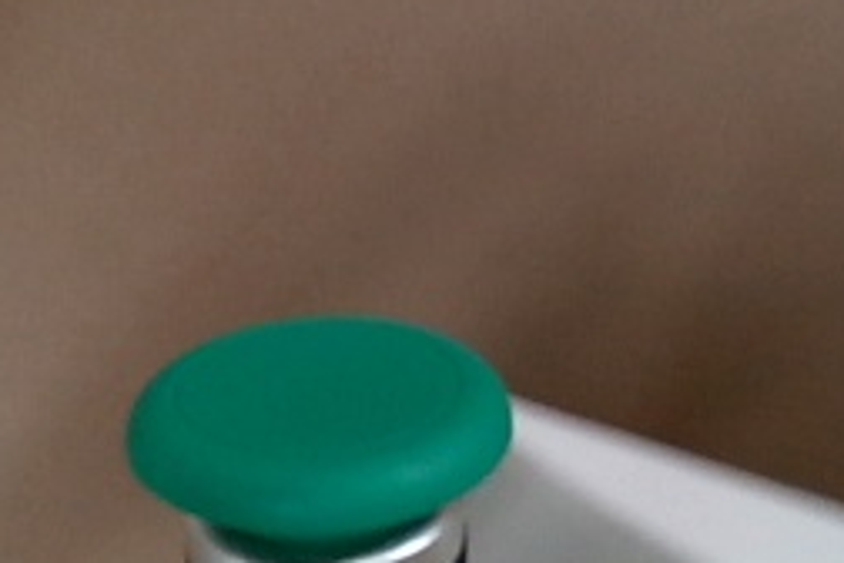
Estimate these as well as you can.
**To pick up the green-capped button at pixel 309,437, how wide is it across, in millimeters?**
I'd say 37 millimeters.

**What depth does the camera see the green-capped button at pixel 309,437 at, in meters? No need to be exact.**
0.12 meters, roughly.

